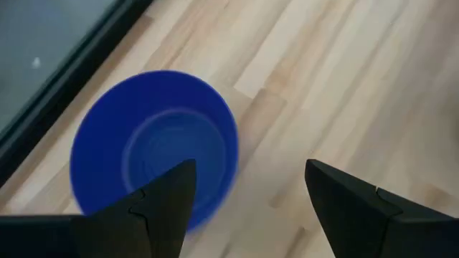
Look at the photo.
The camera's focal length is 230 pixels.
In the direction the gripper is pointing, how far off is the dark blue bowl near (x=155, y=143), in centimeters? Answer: 8.4 cm
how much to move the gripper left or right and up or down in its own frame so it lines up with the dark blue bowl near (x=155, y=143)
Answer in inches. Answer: Left 3.0 in and down 0.8 in
